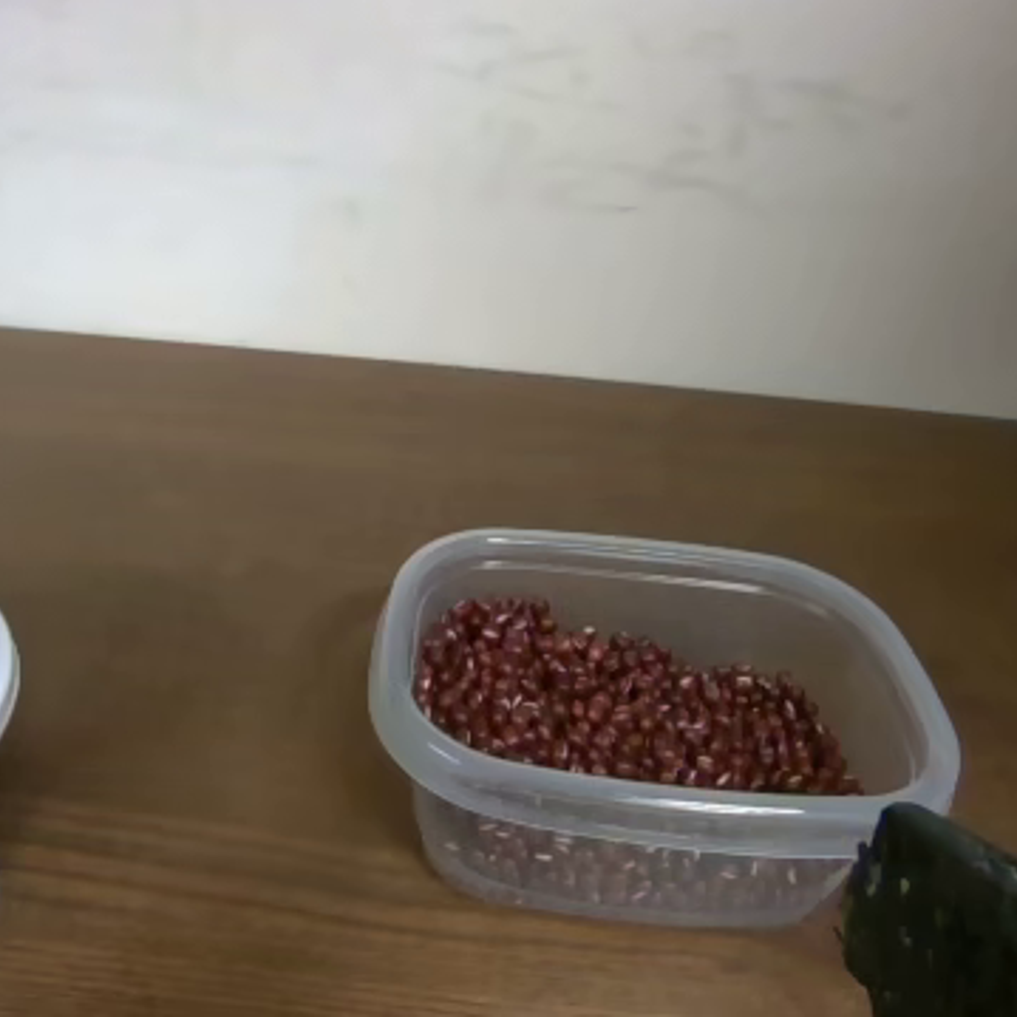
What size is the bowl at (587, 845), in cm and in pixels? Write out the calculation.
Actual size ≈ 15.7 cm
Edge pixels: (370, 704), (959, 762)
Size in the image = √((959 − 370)² + (762 − 704)²) = 592 px
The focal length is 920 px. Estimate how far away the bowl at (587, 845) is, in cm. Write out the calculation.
Distance from the camera = focal length × actual size / size in the image = 920 × 15.7 / 592 = 24.4 cm
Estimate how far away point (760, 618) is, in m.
0.318
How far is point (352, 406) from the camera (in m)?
0.565
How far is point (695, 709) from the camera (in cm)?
30.1
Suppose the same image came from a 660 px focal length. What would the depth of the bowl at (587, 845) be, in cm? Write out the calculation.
Distance from the camera = focal length × actual size / size in the image = 660 × 15.7 / 592 = 17.5 cm
